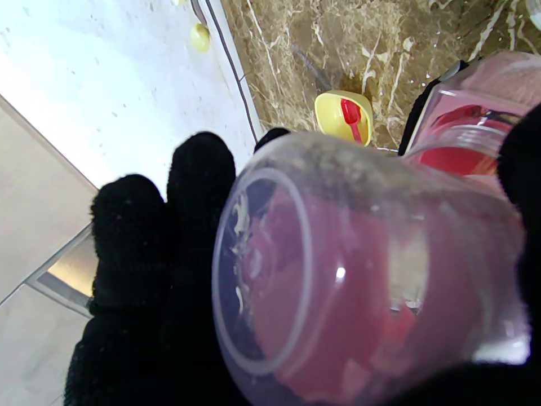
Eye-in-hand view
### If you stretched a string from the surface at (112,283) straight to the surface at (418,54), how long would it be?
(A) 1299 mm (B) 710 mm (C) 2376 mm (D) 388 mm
D

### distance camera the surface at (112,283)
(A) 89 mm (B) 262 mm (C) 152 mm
A

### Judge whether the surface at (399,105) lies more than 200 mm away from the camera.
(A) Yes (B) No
A

